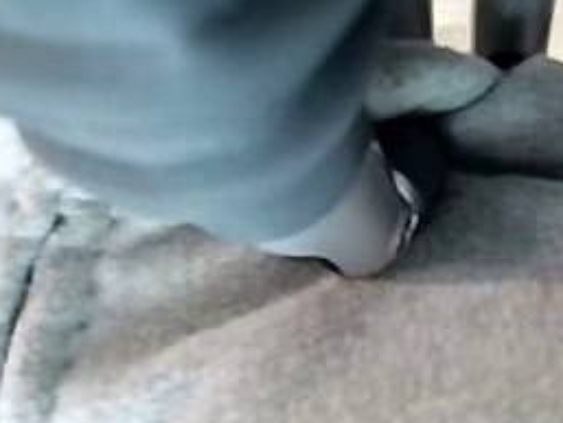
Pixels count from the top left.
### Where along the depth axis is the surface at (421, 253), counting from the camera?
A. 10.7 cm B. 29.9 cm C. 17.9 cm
A.

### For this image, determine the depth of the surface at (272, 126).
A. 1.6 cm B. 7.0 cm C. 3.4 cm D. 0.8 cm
B.

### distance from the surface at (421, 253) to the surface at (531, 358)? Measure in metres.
0.024 m

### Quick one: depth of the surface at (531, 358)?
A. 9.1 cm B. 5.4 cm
A.

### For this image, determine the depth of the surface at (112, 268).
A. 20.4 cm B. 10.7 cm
B.

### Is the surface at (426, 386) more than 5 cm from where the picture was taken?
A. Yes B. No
A.

